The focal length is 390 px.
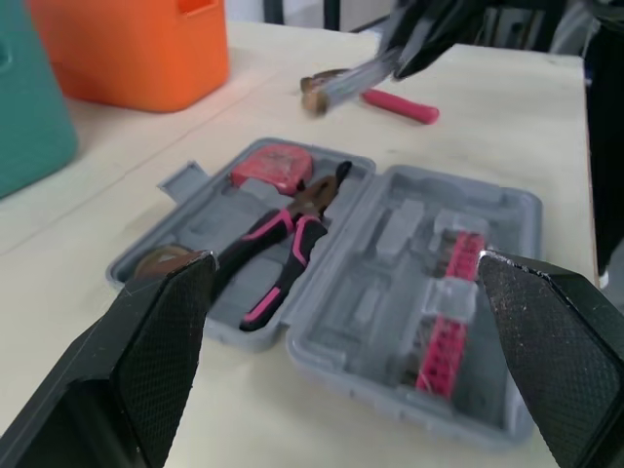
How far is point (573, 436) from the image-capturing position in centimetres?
6.5

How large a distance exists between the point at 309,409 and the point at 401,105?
356 millimetres

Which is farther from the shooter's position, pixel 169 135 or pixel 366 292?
pixel 169 135

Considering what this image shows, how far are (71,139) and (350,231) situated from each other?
29.3 centimetres

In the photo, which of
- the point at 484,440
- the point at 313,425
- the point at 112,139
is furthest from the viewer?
the point at 112,139

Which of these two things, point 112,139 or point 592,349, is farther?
point 112,139

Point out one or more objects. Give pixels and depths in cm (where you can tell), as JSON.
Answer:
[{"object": "pink handle", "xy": [402, 107], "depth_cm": 43.8}, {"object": "red tape measure", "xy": [274, 164], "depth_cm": 32.7}, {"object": "screwdriver", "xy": [347, 78], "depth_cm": 18.8}, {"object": "tape roll", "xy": [164, 261]}]

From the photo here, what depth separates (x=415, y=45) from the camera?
19.6 centimetres

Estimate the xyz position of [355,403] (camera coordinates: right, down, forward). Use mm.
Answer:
(23, 85, 194)

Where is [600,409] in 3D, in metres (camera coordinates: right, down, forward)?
(0.046, 0.028, 0.060)

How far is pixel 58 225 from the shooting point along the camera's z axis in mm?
315

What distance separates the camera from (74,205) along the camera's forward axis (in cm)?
33.6

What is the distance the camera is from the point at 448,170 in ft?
1.16

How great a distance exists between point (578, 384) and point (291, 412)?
151 millimetres

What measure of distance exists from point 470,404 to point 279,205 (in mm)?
187

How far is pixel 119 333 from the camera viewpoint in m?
0.06

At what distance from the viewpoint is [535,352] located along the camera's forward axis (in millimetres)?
77

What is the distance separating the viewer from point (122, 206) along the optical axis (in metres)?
0.33
